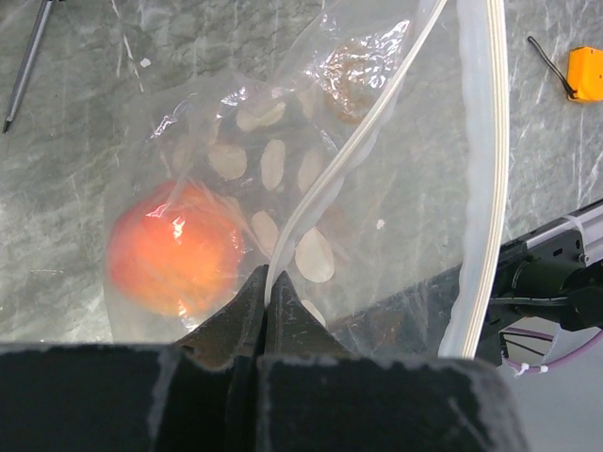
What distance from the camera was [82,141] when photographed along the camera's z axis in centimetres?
28.8

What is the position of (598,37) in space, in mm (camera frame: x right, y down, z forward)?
(358, -228, 496)

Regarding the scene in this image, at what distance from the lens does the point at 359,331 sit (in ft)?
1.327

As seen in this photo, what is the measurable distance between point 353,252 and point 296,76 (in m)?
0.174

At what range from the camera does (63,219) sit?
0.287 m

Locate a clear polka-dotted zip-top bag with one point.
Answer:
(268,169)

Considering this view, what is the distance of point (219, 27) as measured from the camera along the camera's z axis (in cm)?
32.0

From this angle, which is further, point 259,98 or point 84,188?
point 259,98

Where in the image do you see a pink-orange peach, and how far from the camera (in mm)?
(171,250), 283 mm

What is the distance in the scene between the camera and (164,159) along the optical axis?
311mm

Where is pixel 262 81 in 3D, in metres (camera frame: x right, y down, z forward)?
(-0.033, -0.121, 0.339)

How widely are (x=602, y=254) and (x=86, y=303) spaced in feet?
1.950

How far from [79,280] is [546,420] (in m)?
0.554

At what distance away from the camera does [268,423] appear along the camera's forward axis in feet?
0.101

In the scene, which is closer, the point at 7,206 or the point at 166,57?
the point at 7,206

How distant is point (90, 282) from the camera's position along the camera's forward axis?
0.297 m

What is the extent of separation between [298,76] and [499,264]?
11.66 inches

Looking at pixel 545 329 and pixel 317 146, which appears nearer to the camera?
pixel 317 146

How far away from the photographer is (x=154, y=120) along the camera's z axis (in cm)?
30.7
